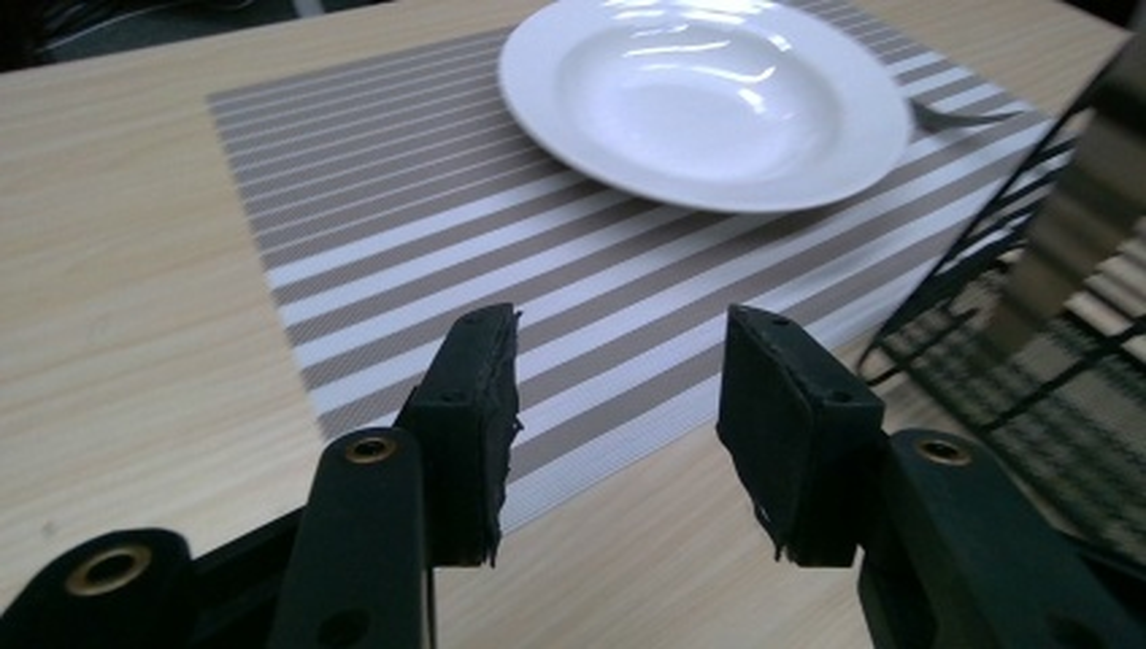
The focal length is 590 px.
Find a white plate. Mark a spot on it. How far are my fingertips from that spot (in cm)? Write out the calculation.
Where the fingertips would meet: at (623, 363), depth ~ 11.4 cm
White plate: at (723, 106), depth ~ 34.0 cm
Ahead = object depth - fingertip depth = 34.0 - 11.4 = 22.6 cm
Right of the fingertips ~ 7.7 cm
Down from the fingertips ~ -13.4 cm
Distance = sqrt(ahead**2 + right**2 + down**2) = sqrt(22.6**2 + 7.7**2 + (-13.4)**2) = 27.4 cm
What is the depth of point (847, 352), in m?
0.245
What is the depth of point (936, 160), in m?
0.332
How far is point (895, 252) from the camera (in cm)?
28.4
